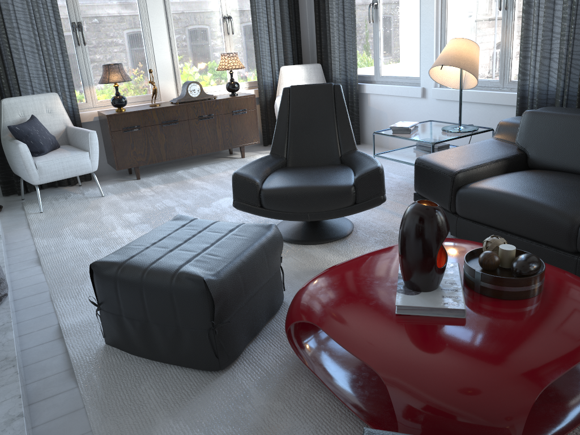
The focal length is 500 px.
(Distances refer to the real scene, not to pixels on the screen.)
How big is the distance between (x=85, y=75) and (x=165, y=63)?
74 centimetres

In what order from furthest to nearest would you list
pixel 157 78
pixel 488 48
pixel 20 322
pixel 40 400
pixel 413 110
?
pixel 157 78 → pixel 413 110 → pixel 488 48 → pixel 20 322 → pixel 40 400

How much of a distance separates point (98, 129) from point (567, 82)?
12.5 ft

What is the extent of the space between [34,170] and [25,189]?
76 cm

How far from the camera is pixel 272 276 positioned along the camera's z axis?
6.79 ft

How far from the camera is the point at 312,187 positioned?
8.65ft

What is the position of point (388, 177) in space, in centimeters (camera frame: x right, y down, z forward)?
(78, -16, 395)

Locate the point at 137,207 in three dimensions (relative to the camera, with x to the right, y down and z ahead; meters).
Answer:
(-1.12, 0.07, 3.70)

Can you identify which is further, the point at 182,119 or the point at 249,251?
the point at 182,119

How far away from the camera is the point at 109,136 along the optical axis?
428 centimetres

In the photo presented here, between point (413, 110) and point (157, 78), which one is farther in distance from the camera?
point (157, 78)

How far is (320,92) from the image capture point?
314 centimetres

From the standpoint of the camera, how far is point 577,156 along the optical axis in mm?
2544

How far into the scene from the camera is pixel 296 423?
1524mm

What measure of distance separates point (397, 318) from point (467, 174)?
1.32 m

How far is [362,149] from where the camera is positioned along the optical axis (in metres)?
4.93

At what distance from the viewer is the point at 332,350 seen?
181 cm

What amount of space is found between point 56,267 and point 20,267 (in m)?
0.23

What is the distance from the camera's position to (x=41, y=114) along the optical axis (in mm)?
4106

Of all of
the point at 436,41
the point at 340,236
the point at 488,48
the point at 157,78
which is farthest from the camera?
the point at 157,78

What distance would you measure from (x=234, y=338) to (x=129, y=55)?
142 inches

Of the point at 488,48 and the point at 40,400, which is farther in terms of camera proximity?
the point at 488,48

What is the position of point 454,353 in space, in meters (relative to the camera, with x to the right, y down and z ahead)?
(0.43, 0.41, 1.32)
